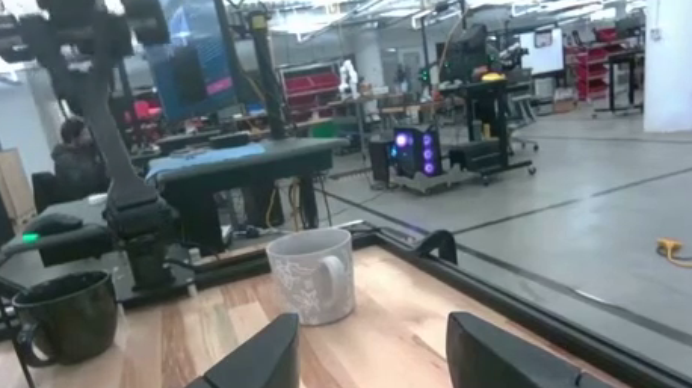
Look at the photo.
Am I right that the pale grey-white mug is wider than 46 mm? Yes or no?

Yes

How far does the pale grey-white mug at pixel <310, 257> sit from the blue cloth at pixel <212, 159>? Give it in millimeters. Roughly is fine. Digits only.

721

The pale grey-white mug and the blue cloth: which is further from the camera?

blue cloth

